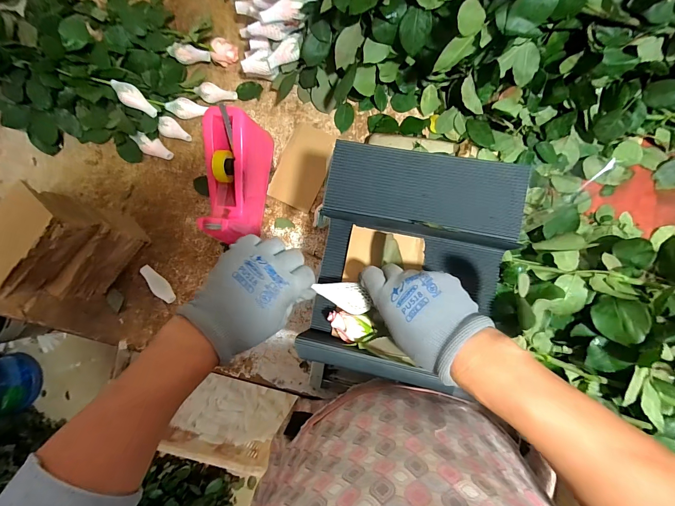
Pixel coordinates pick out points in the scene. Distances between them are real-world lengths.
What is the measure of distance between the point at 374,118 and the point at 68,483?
0.563 meters

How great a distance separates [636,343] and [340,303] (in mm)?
302

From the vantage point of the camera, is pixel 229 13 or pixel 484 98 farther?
pixel 229 13

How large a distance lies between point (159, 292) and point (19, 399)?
4.458 ft

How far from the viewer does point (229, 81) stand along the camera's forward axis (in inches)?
22.60

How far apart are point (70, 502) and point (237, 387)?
2.970 feet

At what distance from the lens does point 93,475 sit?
0.232 meters

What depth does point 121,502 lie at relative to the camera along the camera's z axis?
0.850ft

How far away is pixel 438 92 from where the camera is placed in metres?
0.501

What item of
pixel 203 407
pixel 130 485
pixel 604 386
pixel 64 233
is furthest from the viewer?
pixel 203 407

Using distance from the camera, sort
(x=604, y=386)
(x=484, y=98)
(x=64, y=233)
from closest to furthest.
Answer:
1. (x=604, y=386)
2. (x=64, y=233)
3. (x=484, y=98)

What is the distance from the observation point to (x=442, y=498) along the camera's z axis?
20.0cm

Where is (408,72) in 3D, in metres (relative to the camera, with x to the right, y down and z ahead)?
(0.113, -0.287, 0.494)

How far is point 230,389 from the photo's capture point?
3.534 ft

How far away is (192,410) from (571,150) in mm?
1238

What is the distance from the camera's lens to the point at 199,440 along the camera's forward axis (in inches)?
40.13

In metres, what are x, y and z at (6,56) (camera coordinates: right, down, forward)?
(-0.558, -0.332, 0.524)

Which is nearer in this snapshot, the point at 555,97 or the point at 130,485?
the point at 130,485

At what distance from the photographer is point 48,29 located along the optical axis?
1.655ft

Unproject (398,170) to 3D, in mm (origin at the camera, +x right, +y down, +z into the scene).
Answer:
(69, -94, 352)

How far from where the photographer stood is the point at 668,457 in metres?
0.214

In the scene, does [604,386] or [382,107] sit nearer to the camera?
[604,386]

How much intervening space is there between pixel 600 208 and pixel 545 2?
0.299 meters
